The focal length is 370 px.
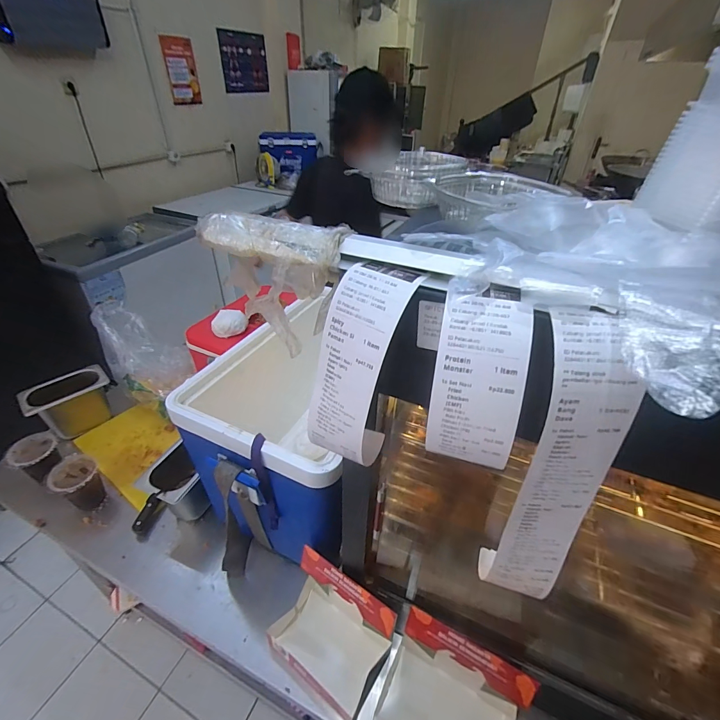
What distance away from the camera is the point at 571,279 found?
239 mm

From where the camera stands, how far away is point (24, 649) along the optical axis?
1.149 m

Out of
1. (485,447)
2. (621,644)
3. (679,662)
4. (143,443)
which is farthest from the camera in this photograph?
(143,443)

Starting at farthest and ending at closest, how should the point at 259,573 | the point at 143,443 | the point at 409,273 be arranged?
the point at 143,443
the point at 259,573
the point at 409,273

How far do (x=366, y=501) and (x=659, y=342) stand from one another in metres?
0.345

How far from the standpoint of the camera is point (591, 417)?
0.231m

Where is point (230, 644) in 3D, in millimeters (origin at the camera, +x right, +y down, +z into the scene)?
(-216, 476, 614)

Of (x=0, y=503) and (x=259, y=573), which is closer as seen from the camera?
(x=259, y=573)

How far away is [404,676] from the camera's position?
22.98 inches

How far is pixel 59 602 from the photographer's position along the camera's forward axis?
127.5 cm

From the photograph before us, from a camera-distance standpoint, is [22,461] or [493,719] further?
[22,461]

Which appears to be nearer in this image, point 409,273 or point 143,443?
point 409,273

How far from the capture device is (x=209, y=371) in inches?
25.91

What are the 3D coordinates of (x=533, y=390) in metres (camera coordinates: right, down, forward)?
(0.108, 0.019, 0.228)

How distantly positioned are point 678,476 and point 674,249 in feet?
0.851

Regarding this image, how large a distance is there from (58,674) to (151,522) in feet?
2.804

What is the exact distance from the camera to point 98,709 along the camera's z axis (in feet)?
3.520

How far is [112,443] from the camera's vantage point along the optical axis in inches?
35.08

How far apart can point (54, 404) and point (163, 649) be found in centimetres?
90.1

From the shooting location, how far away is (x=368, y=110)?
3.858ft

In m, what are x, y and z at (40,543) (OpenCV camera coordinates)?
(-1.206, 0.693, 1.385)

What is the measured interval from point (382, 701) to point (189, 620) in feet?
1.152

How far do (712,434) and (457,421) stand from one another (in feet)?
1.016
